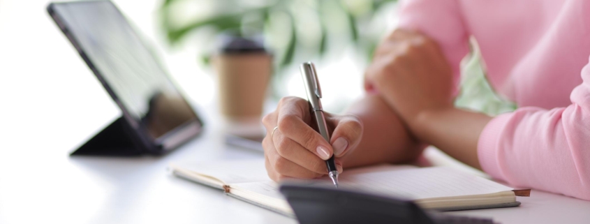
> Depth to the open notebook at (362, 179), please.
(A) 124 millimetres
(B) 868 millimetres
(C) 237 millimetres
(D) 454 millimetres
B
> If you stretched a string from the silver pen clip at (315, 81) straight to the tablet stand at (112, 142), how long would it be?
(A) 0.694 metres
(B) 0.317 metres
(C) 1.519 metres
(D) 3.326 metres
B
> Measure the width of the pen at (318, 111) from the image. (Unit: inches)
0.4 inches.
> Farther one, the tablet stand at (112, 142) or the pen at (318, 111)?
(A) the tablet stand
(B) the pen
A
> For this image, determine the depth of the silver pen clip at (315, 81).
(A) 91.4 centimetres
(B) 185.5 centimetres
A
